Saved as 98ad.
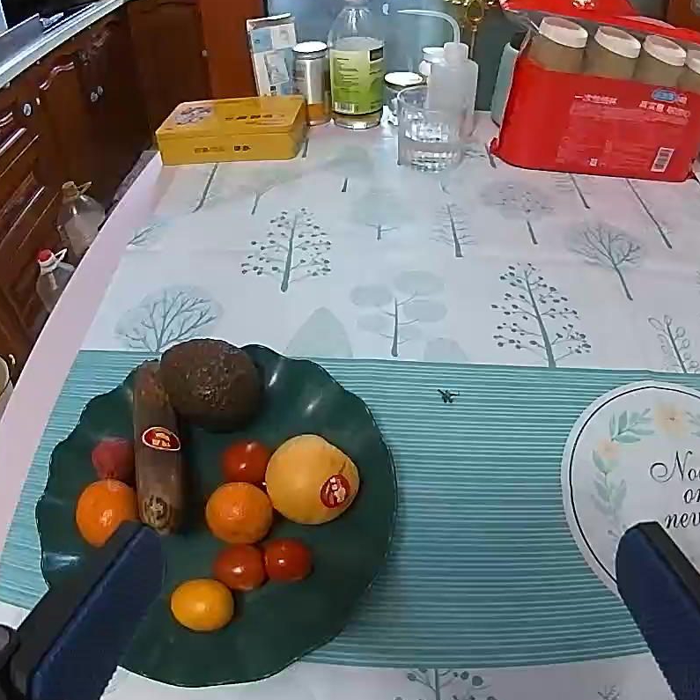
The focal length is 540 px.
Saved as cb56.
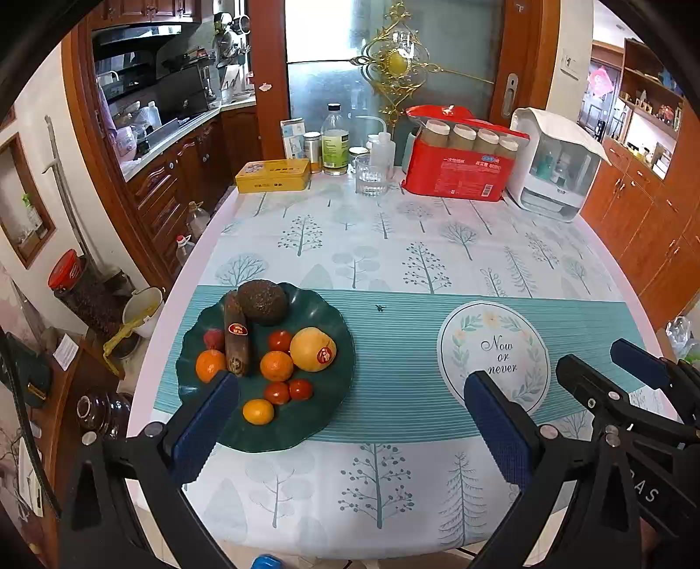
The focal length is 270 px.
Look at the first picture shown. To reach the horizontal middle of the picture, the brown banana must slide right.
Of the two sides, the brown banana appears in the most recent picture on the left.
